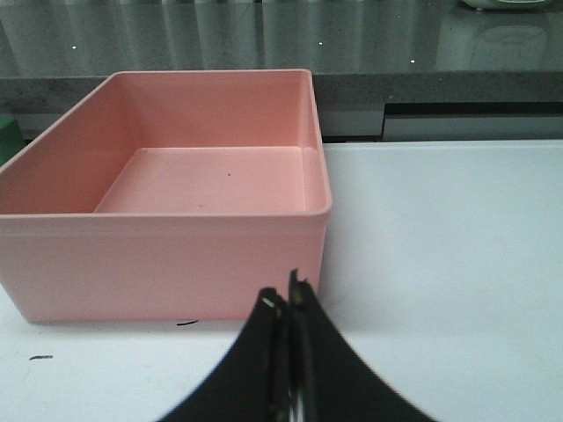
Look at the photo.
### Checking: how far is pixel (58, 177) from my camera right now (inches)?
It's about 15.1 in away.

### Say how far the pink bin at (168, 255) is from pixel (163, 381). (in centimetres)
Roughly 8.1 cm in a straight line.

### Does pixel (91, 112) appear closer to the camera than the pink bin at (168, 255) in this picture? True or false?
false

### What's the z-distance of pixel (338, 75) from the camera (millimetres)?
Close to 536 mm.

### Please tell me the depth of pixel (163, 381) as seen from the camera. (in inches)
That's 11.0 in.

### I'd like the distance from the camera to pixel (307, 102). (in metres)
Maybe 0.500 m.

